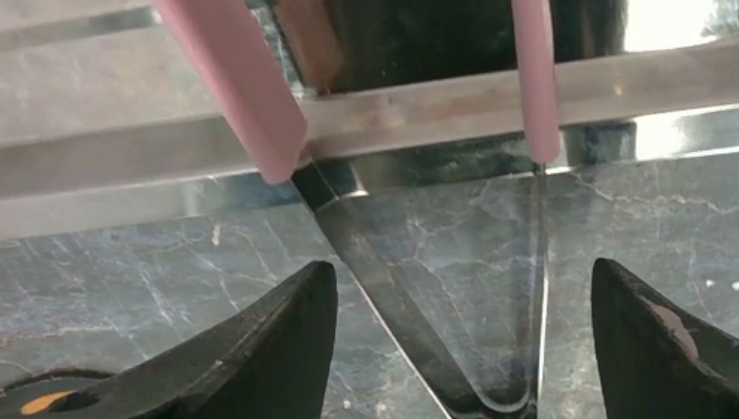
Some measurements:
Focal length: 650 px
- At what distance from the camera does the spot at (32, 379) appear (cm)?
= 22.1
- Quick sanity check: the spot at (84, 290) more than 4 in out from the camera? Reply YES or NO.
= YES
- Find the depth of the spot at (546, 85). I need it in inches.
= 4.5
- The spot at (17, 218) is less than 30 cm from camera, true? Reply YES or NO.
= YES
